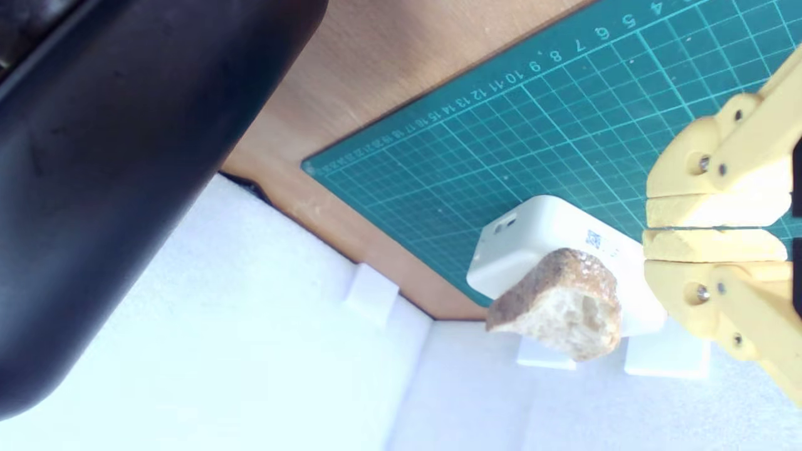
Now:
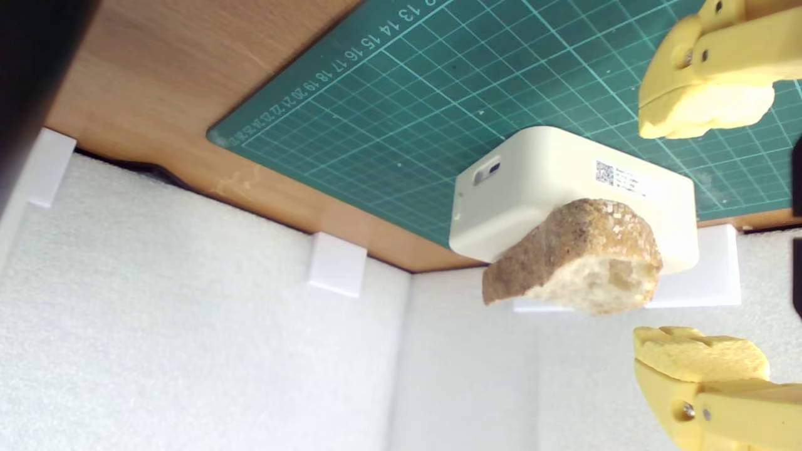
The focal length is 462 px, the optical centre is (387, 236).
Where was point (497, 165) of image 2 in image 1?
[513, 220]
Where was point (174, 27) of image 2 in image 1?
[306, 85]
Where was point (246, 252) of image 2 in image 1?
[302, 265]
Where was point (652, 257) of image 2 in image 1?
[610, 298]
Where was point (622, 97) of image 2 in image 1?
[608, 182]
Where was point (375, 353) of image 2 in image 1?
[388, 381]
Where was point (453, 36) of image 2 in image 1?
[490, 121]
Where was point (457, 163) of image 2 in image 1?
[484, 216]
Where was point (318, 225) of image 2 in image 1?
[363, 256]
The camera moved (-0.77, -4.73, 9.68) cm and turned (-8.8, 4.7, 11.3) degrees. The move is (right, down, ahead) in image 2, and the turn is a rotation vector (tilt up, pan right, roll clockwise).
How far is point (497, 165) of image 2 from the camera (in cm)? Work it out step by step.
In image 1: (513, 220)
Lens distortion: small
Corrected for the turn = (513, 220) rotated by (8.8, -4.7, -11.3) degrees = (463, 128)
Shift in y = 128 − 165 = -37 px
Pixels from centre = 128 − 236 = -108 px
Depth = (focal length × move down − pixels from centre × move ahead) ÷ shift = (462 × (-4.73) − (-108) × 9.68) ÷ (-37) = (-2185.26 − (-1045.44)) ÷ (-37) = -1139.82 ÷ (-37) = 30.8 cm
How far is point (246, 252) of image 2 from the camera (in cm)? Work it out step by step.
In image 1: (302, 265)
Lens distortion: small
Corrected for the turn = (302, 265) rotated by (8.8, -4.7, -11.3) degrees = (263, 214)
Shift in y = 214 − 252 = -38 px
Pixels from centre = 214 − 236 = -22 px
Depth = (focal length × move down − pixels from centre × move ahead) ÷ shift = (462 × (-4.73) − (-22) × 9.68) ÷ (-38) = (-2185.26 − (-212.96)) ÷ (-38) = -1972.3 ÷ (-38) = 51.9 cm
